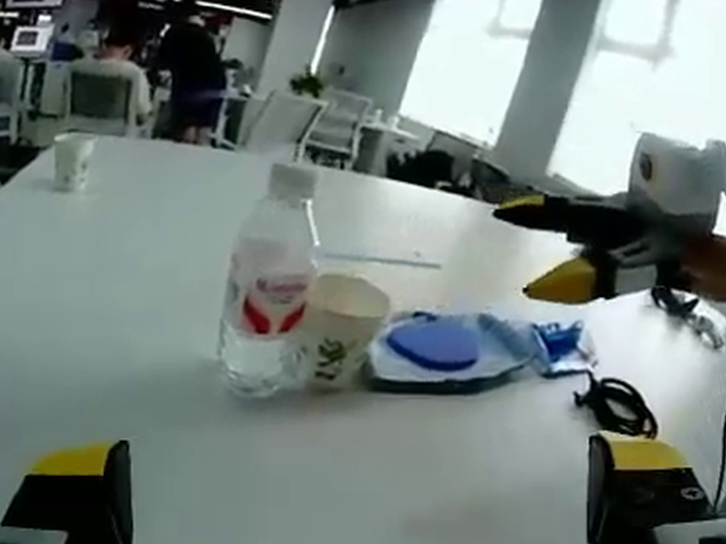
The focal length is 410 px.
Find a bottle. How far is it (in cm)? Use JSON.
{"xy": [274, 251], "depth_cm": 25.7}
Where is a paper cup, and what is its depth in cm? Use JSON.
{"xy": [349, 310], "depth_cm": 31.8}
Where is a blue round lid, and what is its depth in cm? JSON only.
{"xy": [435, 345], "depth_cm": 42.6}
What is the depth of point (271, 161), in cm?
104.8
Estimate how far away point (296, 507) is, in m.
0.225
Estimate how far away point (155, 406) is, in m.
0.263
